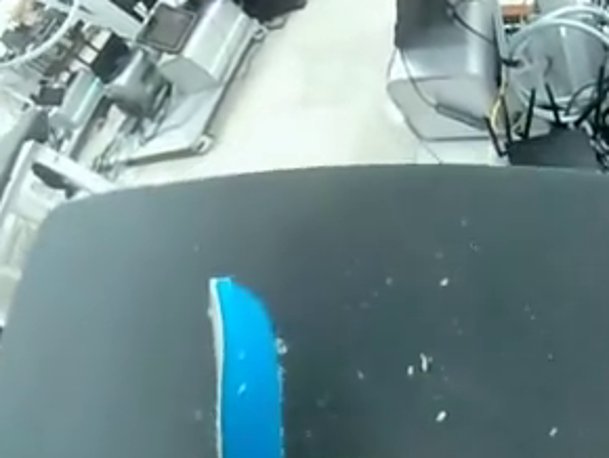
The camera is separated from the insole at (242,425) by 7.3 centimetres.
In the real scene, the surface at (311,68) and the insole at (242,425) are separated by 169.9 centimetres, point to point.
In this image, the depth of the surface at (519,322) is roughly 16.8 centimetres.
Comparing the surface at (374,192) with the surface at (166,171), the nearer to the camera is the surface at (374,192).
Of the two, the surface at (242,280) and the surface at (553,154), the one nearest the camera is the surface at (242,280).
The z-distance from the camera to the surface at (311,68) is 163.8 centimetres.
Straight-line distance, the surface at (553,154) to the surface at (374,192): 78.3 centimetres.
